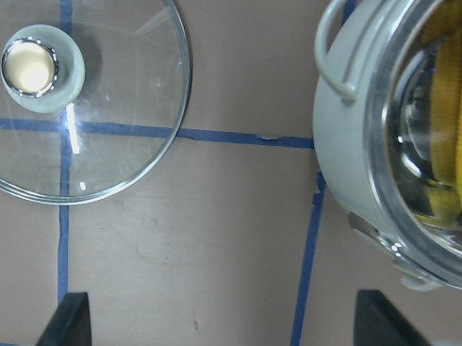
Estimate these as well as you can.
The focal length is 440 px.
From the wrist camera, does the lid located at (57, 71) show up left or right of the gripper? Left.
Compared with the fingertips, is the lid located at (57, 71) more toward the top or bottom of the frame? Top.
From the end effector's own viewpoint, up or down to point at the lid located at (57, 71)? Up.
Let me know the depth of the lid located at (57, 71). 33.5 centimetres.
